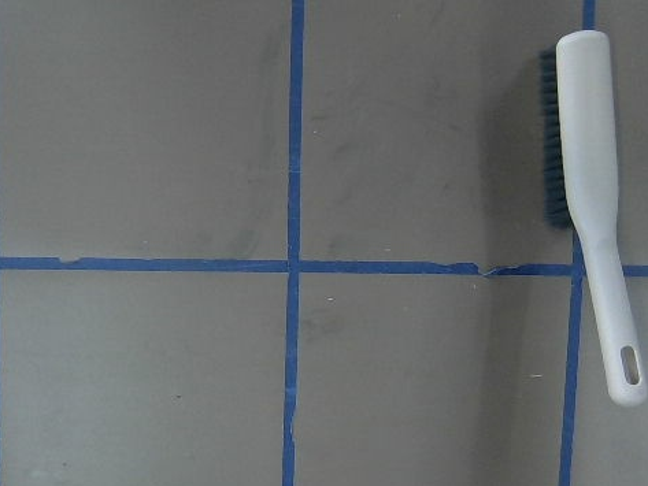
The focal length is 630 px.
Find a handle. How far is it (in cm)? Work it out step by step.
Location: (622, 357)
Opposite edges: (600, 239), (630, 405)
Apparent span = sqrt((630 - 600)^2 + (405 - 239)^2) = 169 px
True span: about 12.3 cm
Distance = focal length * true span / apparent span = 630 * 12.3 / 169 = 45.9 cm
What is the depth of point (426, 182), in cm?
52.2
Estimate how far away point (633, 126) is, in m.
0.523
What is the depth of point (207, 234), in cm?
51.8
